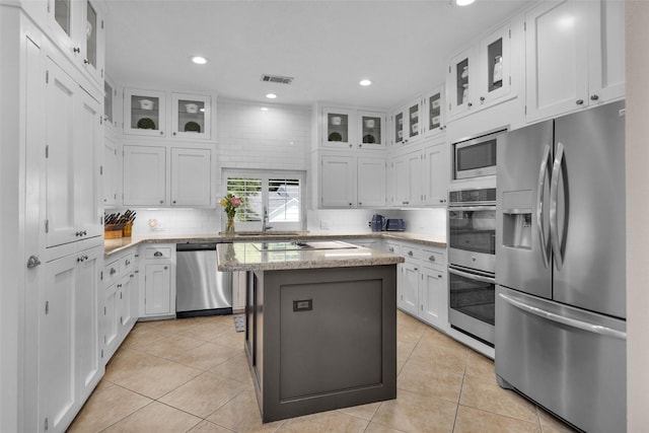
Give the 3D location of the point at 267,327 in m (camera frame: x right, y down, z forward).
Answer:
(-0.34, 0.65, 2.04)

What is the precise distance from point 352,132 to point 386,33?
207 cm

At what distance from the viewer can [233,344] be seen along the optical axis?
3295mm

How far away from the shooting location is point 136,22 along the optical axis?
2.86 m

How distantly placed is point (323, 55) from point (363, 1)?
0.92m

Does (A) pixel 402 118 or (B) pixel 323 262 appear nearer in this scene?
(B) pixel 323 262

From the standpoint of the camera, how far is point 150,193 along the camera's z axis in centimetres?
428

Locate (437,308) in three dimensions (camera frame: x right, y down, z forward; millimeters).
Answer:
(1180, 963, 3635)

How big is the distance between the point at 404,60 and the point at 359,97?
1214 millimetres

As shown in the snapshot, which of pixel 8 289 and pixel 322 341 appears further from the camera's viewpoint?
pixel 322 341

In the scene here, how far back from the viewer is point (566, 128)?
196 cm

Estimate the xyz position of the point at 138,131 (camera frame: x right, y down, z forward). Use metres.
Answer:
(-2.25, -1.03, 4.21)

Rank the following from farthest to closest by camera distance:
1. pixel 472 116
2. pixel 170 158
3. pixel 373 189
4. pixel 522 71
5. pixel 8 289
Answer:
pixel 373 189, pixel 170 158, pixel 472 116, pixel 522 71, pixel 8 289

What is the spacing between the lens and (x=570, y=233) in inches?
75.4

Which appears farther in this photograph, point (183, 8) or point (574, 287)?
point (183, 8)

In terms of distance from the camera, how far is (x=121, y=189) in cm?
416

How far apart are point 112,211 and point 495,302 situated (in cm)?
446

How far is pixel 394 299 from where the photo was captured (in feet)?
7.49

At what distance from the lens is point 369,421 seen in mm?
2070

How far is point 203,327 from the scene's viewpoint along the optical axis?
12.4 ft

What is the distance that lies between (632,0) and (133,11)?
126 inches

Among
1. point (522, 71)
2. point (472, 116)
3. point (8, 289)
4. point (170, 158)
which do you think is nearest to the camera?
point (8, 289)

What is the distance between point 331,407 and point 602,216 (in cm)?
186
